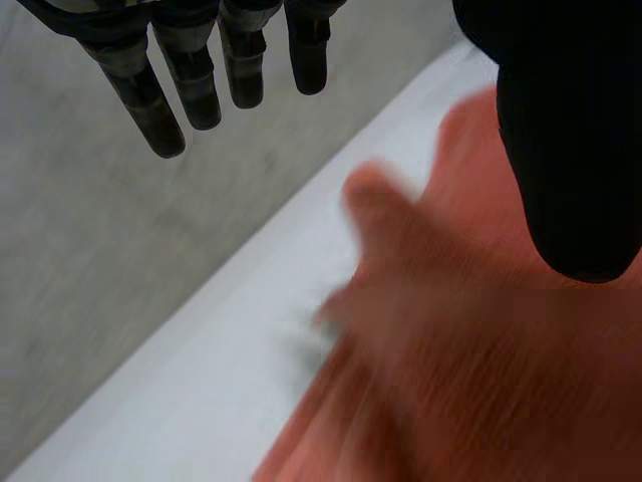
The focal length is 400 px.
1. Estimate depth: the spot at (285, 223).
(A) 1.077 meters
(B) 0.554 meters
B
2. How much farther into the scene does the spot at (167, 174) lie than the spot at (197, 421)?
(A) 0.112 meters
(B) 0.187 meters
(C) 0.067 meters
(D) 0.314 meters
D
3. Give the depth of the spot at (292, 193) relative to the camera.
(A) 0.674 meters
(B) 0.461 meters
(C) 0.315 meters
A
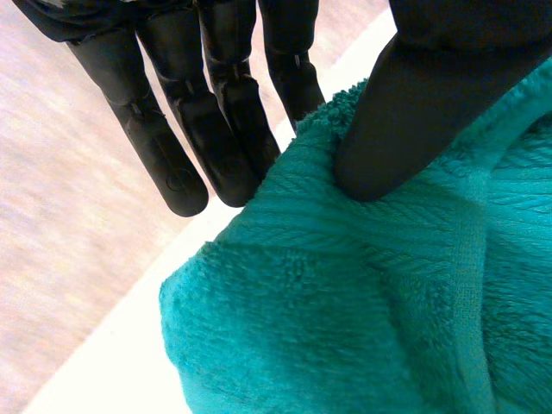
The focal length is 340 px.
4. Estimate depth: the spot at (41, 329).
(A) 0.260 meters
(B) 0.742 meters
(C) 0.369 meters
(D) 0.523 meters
D
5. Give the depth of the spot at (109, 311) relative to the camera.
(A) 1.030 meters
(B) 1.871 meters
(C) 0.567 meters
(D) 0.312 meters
C
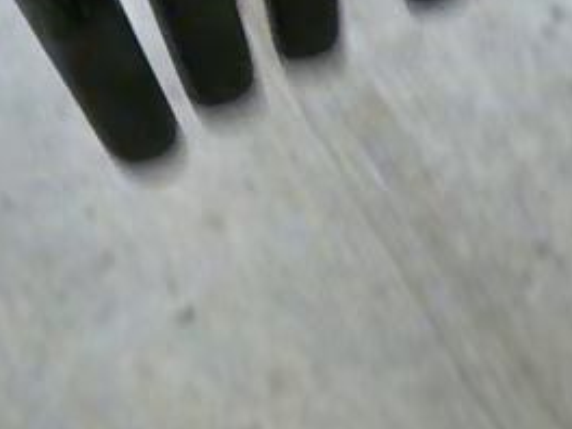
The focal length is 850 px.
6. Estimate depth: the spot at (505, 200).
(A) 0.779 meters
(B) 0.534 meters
B
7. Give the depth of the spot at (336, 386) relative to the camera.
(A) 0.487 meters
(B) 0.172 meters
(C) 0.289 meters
A
